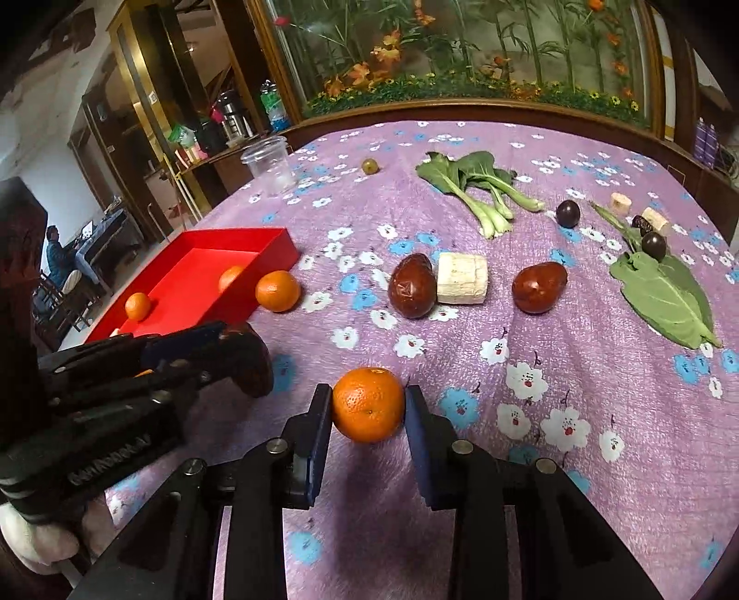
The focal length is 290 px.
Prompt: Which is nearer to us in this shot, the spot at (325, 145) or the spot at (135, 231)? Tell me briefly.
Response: The spot at (325, 145), it seems.

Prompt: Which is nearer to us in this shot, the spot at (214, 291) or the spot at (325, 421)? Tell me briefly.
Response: The spot at (325, 421), it seems.

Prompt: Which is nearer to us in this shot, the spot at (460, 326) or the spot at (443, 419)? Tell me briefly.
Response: The spot at (443, 419), it seems.

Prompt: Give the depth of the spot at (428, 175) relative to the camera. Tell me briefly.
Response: 0.294 m.

